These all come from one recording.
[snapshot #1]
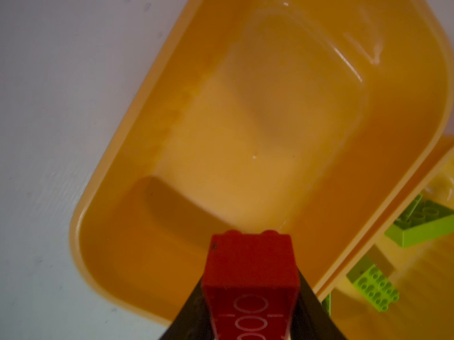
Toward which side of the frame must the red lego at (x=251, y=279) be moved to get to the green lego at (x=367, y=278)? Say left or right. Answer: right
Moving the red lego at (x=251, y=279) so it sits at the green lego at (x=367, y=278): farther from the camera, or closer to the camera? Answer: farther
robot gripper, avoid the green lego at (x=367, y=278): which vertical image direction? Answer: up
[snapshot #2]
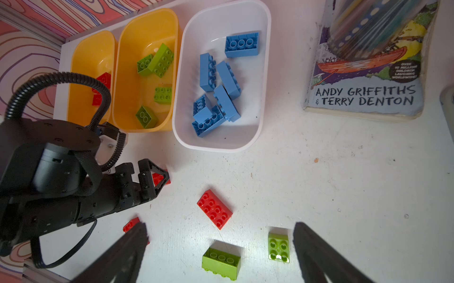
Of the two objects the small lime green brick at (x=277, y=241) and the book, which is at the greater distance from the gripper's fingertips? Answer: book
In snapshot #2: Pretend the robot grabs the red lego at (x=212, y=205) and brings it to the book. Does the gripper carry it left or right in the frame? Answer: right
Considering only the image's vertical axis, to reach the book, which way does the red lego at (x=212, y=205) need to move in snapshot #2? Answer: up
